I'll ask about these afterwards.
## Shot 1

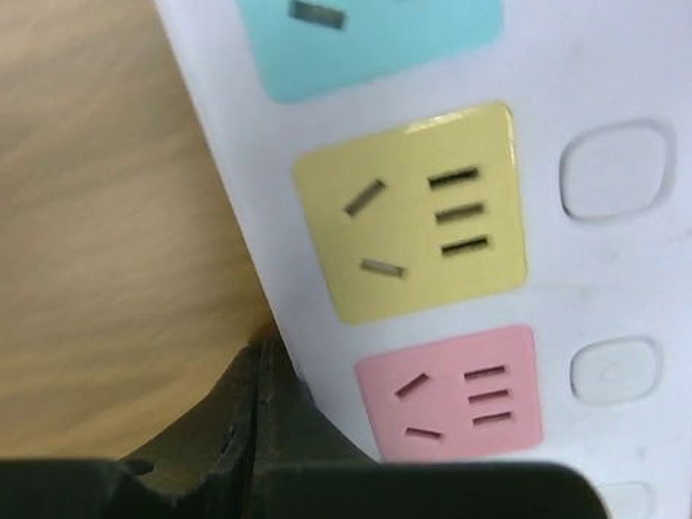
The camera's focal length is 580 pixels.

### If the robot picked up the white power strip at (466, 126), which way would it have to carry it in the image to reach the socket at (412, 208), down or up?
down

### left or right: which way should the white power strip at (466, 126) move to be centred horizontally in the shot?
left

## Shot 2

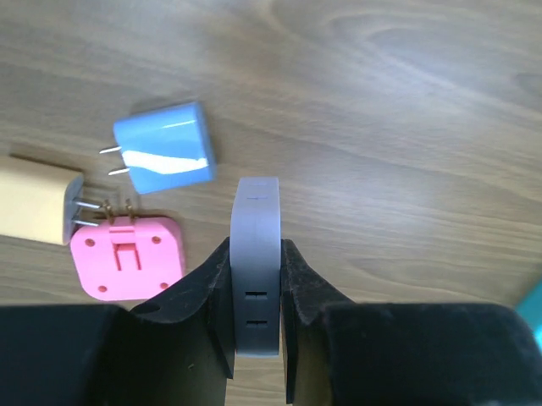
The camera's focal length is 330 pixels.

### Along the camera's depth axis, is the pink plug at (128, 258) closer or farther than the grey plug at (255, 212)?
farther

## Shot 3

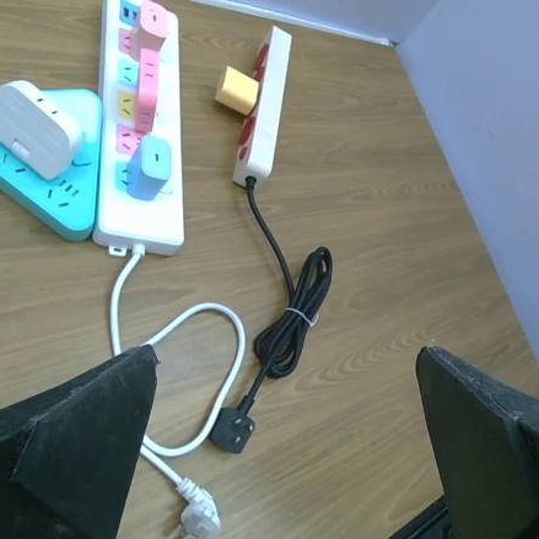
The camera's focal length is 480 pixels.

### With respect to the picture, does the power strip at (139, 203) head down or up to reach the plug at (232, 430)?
down

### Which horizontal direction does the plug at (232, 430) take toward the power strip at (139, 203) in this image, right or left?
left

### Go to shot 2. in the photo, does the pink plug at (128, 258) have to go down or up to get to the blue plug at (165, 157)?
up

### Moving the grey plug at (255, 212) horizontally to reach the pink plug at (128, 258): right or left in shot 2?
left

